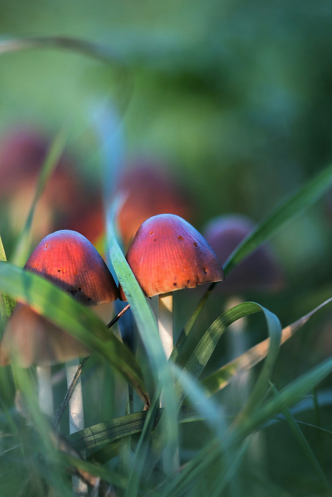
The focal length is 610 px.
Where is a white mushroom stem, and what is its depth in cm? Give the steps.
Position in the image: (75, 417)
Edge pixels: (73, 358), (79, 494)
Apparent span = √((79 - 73)² + (494 - 358)²) = 136 px
Physical span ≈ 3.1 cm
Depth = focal length × physical span / apparent span = 610 × 3.1 / 136 = 13.9 cm
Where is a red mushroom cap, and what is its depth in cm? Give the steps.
Position in the image: (171, 256)
Edge pixels: (129, 246), (222, 270)
Apparent span = √((222 - 129)² + (270 - 246)²) = 96 px
Physical span ≈ 2.1 cm
Depth = focal length × physical span / apparent span = 610 × 2.1 / 96 = 13.3 cm
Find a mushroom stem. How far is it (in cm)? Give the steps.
Position in the image: (168, 350)
Edge pixels: (165, 293), (171, 473)
Apparent span = √((171 - 165)² + (473 - 293)²) = 180 px
Physical span ≈ 4.4 cm
Depth = focal length × physical span / apparent span = 610 × 4.4 / 180 = 14.9 cm
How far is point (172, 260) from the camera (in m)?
0.136
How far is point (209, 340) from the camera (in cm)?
13.0
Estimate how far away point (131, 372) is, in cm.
11.9
